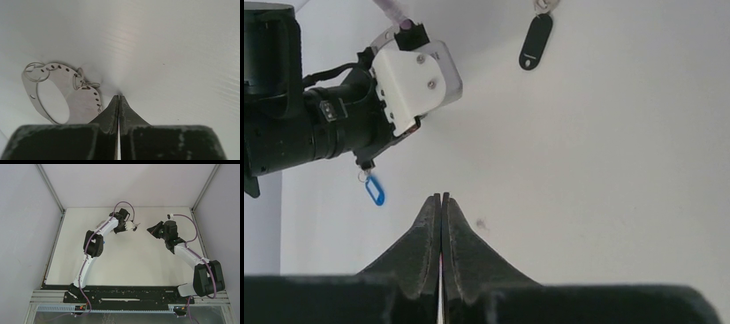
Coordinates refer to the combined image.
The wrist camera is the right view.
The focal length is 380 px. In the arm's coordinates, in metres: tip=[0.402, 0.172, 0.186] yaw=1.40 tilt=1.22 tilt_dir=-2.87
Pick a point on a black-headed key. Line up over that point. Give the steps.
Black-headed key: pixel (534, 39)
Where the gripper would land: (632, 207)
Error right in the picture ~ -0.072 m
Error up in the picture ~ 0.144 m
Picture right, in the arm's axes = (cos(yaw), sin(yaw)) = (cos(1.40), sin(1.40)) = (0.170, 0.985)
Picture up, in the arm's axes = (-sin(yaw), cos(yaw)) = (-0.985, 0.170)
Move = error right * picture right + error up * picture up = -0.072 * (0.170, 0.985) + 0.144 * (-0.985, 0.170) = (-0.154, -0.046) m
New position = tip + move = (0.402, 0.172) + (-0.154, -0.046) = (0.248, 0.126) m
Distance to move = sqrt((-0.154)**2 + (-0.046)**2) = 0.161 m
Lined up before moving (within 0.02 m)? 0.161 >= 0.02, so no
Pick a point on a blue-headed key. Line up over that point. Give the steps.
Blue-headed key: pixel (374, 189)
Where the gripper would land: (632, 207)
Error right in the picture ~ -0.327 m
Error up in the picture ~ 0.024 m
Picture right, in the arm's axes = (cos(yaw), sin(yaw)) = (cos(1.40), sin(1.40)) = (0.170, 0.985)
Picture up, in the arm's axes = (-sin(yaw), cos(yaw)) = (-0.985, 0.170)
Move = error right * picture right + error up * picture up = -0.327 * (0.170, 0.985) + 0.024 * (-0.985, 0.170) = (-0.079, -0.318) m
New position = tip + move = (0.402, 0.172) + (-0.079, -0.318) = (0.323, -0.146) m
Distance to move = sqrt((-0.079)**2 + (-0.318)**2) = 0.328 m
Lined up before moving (within 0.02 m)? 0.328 >= 0.02, so no
